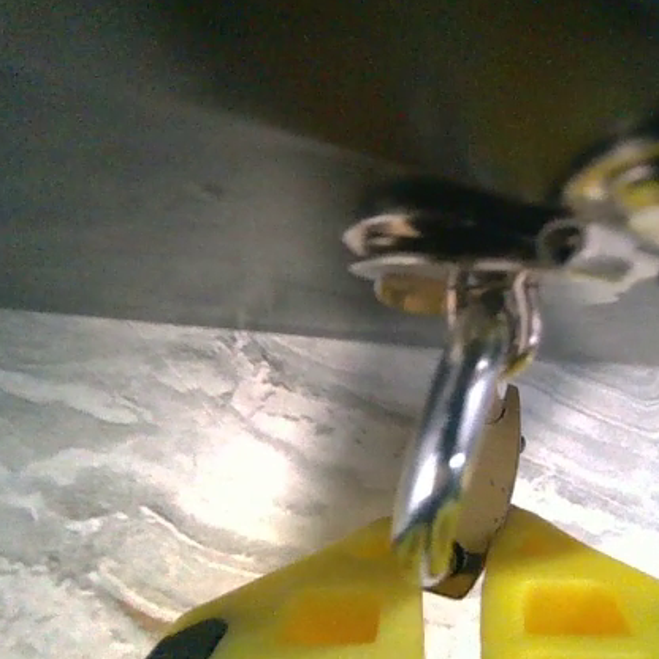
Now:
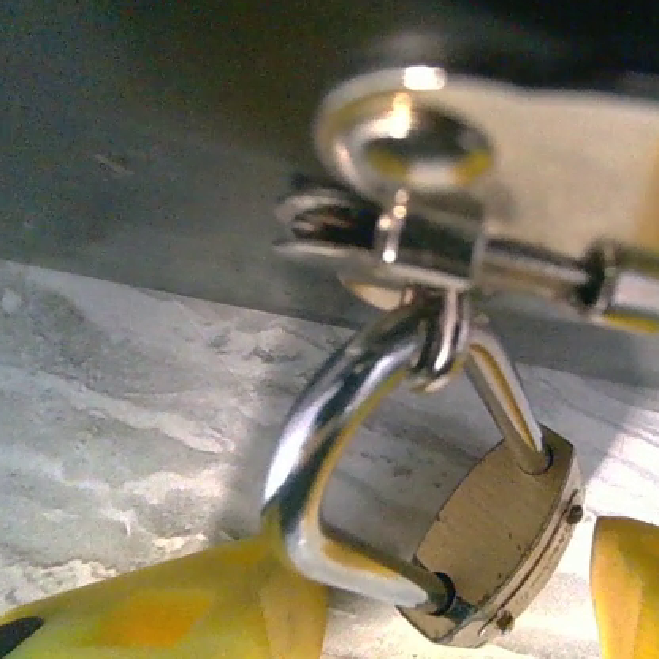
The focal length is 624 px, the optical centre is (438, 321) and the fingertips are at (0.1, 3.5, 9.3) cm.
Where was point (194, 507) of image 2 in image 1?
[111, 484]
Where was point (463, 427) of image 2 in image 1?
[376, 384]
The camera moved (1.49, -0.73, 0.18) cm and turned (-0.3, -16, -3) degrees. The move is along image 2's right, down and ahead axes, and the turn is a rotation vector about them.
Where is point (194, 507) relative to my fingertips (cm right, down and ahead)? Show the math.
Match in image 1: (111, 484)
Lens distortion: small
Corrected for the turn = (111, 484) rotated by (0.3, 16, 3) degrees = (303, 454)
Shift in x = 303 - 194 = 109 px
Pixels from centre = 303 - 438 = -135 px
Depth = (focal length · move right - pixels from centre · move ahead) / shift = (624 · 1.49 - (-135) · 0.18) / 109 = (929.76 - (-24.3)) / 109 = 954.06 / 109 = 8.8 cm
Right of the camera = (x - centre x) · depth / focal length = (194 - 438) · 8.8 / 624 = -3.4 cm
Down from the camera = (y - centre y) · depth / focal length = (507 - 321) · 8.8 / 624 = 2.6 cm
From the fingertips = (right, down, depth) - fingertips = (-3.4, 2.6, 8.8) - (0.1, 3.5, 9.3) = (-3.5, -0.9, -0.5) cm
Between the fingers? maybe
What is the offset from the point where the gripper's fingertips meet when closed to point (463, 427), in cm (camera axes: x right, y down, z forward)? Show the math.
Match in image 1: (376, 384)
Lens distortion: small
Corrected for the turn = (376, 384) rotated by (0.3, 16, 3) degrees = (548, 383)
Shift in x = 548 - 463 = 85 px
Pixels from centre = 548 - 438 = 110 px
Depth = (focal length · move right - pixels from centre · move ahead) / shift = (624 · 1.49 - 110 · 0.18) / 85 = (929.76 - 19.8) / 85 = 909.96 / 85 = 10.7 cm
Right of the camera = (x - centre x) · depth / focal length = (463 - 438) · 10.7 / 624 = 0.4 cm
Down from the camera = (y - centre y) · depth / focal length = (427 - 321) · 10.7 / 624 = 1.8 cm
From the fingertips = (right, down, depth) - fingertips = (0.4, 1.8, 10.7) - (0.1, 3.5, 9.3) = (0.3, -1.7, 1.4) cm
Between the fingers? no
